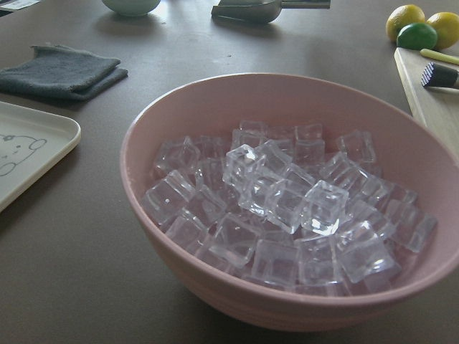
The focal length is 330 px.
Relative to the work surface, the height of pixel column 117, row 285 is 0.0 inches.
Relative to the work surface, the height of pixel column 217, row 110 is 2.7 inches.
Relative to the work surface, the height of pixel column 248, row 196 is 2.5 inches.
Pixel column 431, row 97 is 0.6 inches above the work surface.
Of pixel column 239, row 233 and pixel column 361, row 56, pixel column 361, row 56 is lower.
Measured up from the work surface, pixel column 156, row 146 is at 2.8 inches.
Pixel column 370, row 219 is 2.7 inches above the work surface.
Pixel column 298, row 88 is 3.2 inches above the work surface.
